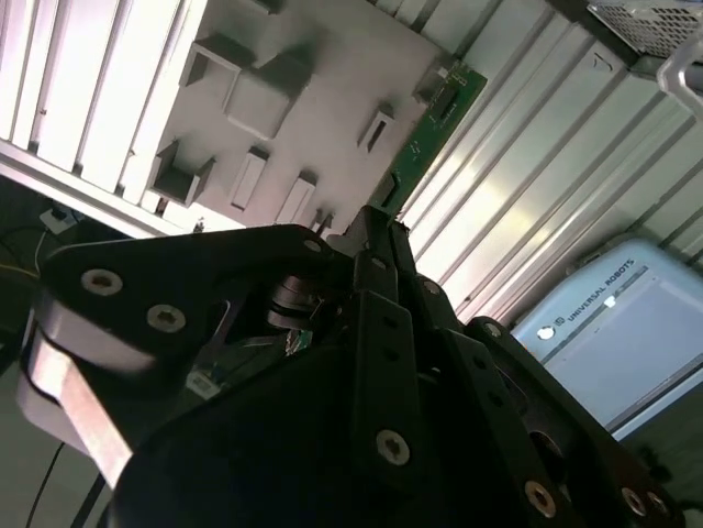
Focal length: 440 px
**Question:** How far back from the lens is the surface at (348, 78)? Answer in cm.
**Answer:** Approximately 34.5 cm

**Question:** Is the distance from the camera to the ribbed metal table located at (527, 165) smaller than the distance from the camera to the ram located at (434, 132)? (yes/no)
**Answer:** No

**Question:** Camera distance of the surface at (68, 479)? Answer in cm.
**Answer:** Approximately 140.7 cm

**Question:** How far off is the surface at (670, 144) from whoever took this picture? Answer in cm.
**Answer:** Approximately 37.6 cm

**Question:** Camera-to-surface at (566, 512) range? Answer in cm.
**Answer:** Approximately 6.5 cm

**Question:** The surface at (40, 315) — depth? Answer in cm.
**Answer:** Approximately 7.0 cm

**Question:** For this image, determine the depth of the surface at (110, 63). Answer in cm.
**Answer:** Approximately 34.9 cm

